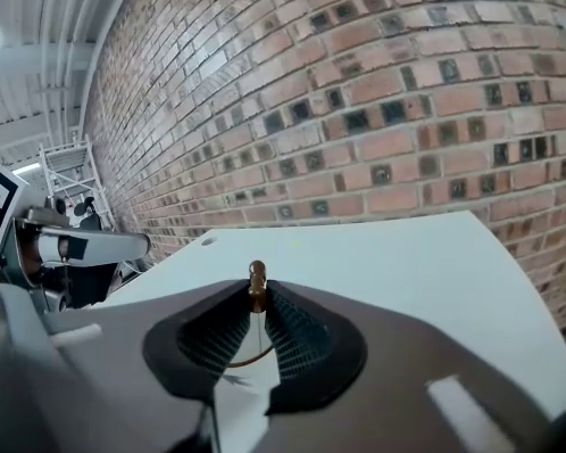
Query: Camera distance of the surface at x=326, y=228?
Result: 44.2 cm.
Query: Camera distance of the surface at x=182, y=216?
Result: 73.5 cm.
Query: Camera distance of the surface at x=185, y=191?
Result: 64.0 cm.
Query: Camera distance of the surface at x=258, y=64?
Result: 30.7 cm.
